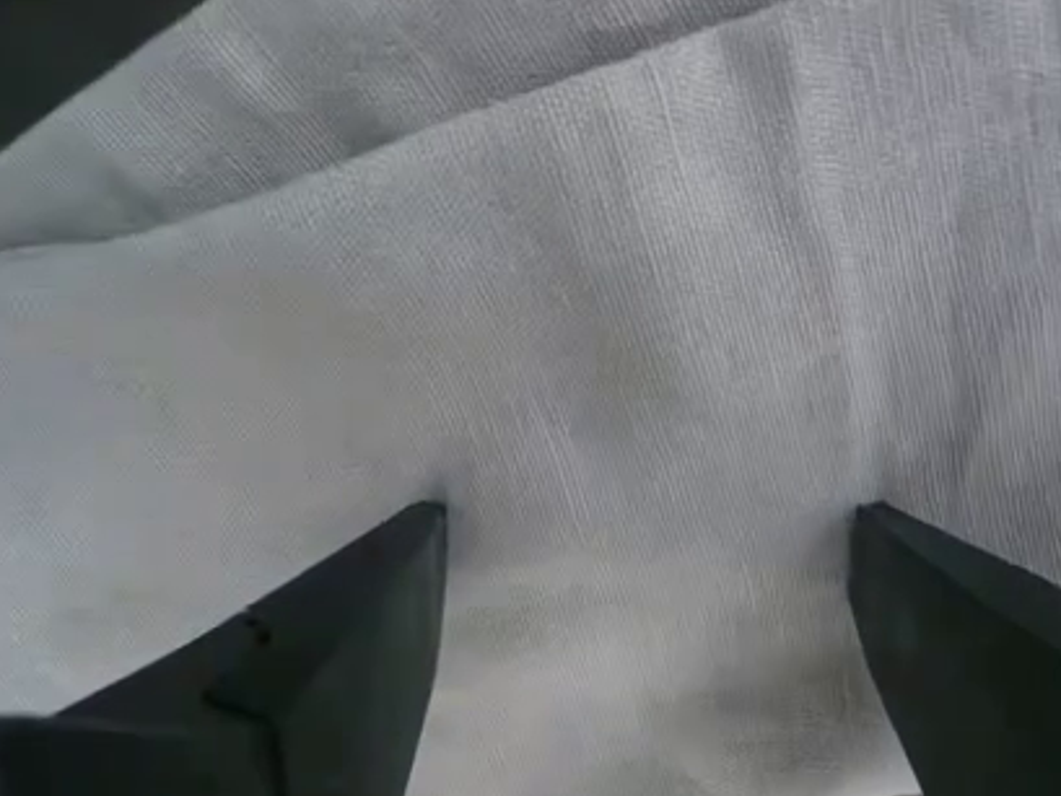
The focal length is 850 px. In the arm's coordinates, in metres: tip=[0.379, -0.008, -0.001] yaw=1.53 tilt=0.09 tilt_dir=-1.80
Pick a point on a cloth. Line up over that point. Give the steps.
Cloth: at (745, 281)
Where the gripper would land: (671, 549)
Gap right in the picture ≈ 0.007 m
Gap up in the picture ≈ 0.035 m
Picture right, in the arm's axes = (cos(yaw), sin(yaw)) = (cos(1.53), sin(1.53)) = (0.041, 0.999)
Picture up, in the arm's axes = (-sin(yaw), cos(yaw)) = (-0.999, 0.041)
Move = gap right × picture right + gap up × picture up = 0.007 × (0.041, 0.999) + 0.035 × (-0.999, 0.041) = (-0.035, 0.008) m
Goal = tip + move = (0.379, -0.008) + (-0.035, 0.008) = (0.344, 0.000) m
Distance to move = √((-0.035)² + 0.008²) = 0.036 m
Already lined up (within 0.02 m)? 0.036 ≥ 0.02, so no
